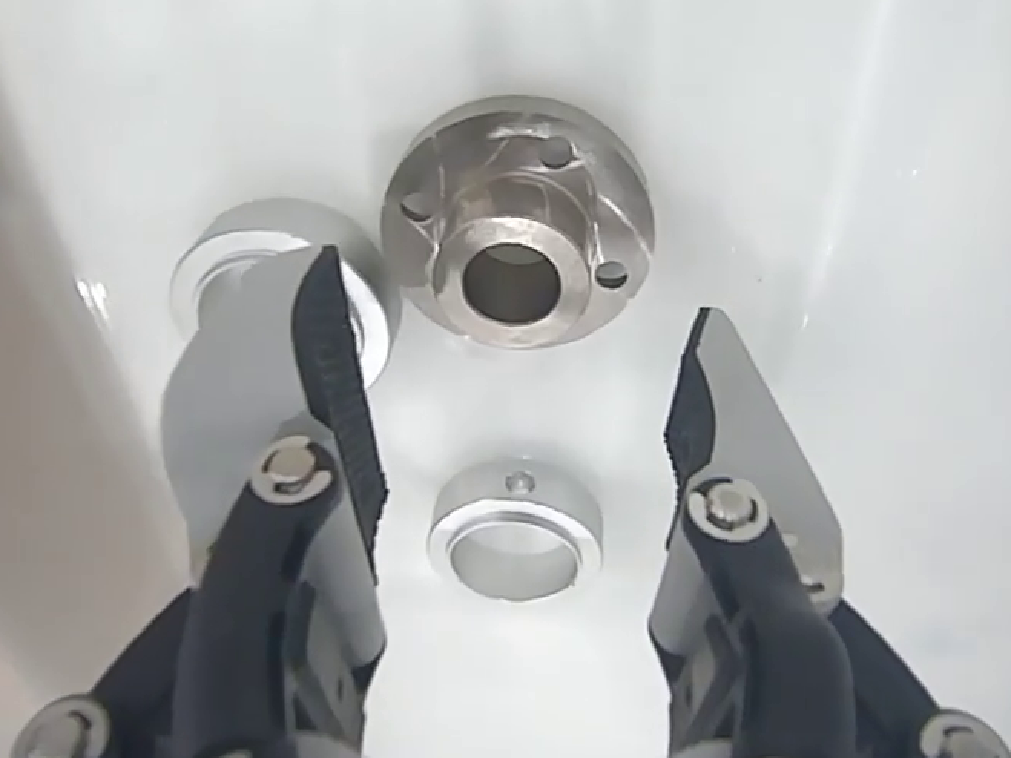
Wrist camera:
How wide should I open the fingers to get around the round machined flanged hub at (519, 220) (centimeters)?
About 5.4 cm
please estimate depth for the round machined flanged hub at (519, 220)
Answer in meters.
About 0.129 m
